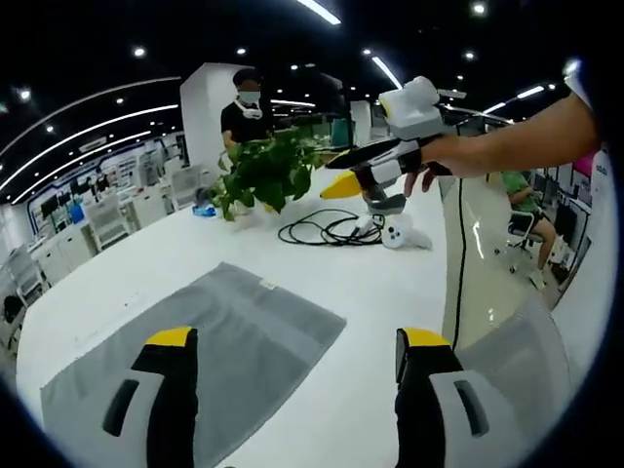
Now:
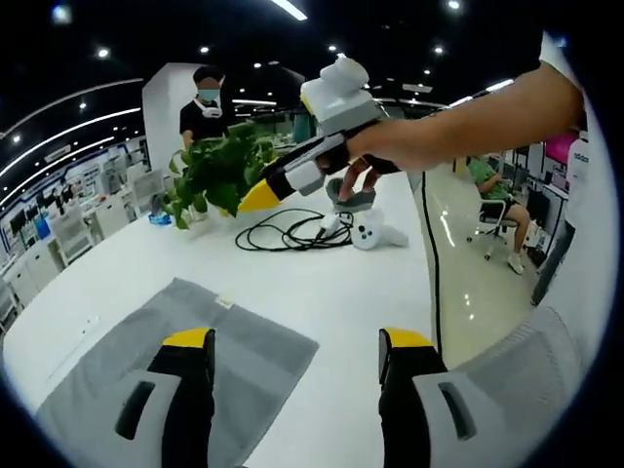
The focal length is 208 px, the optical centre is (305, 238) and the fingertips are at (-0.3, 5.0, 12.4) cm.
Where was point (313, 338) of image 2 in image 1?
[343, 317]
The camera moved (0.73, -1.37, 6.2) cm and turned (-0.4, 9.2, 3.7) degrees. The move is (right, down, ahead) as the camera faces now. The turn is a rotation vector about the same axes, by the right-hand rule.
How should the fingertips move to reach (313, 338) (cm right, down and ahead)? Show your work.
Match in image 1: (343, 317)
Lens distortion: too large to triangulate
Depth by eye ≈ 26.4 cm
Right of the camera ≈ 1.2 cm
Down from the camera ≈ 14.0 cm
From the fingertips = (right, down, depth) - fingertips = (1.2, 14.0, 26.4) - (-0.3, 5.0, 12.4) = (1.5, 9.0, 14.0) cm
If I closed now, would that point be between the fingertips? no
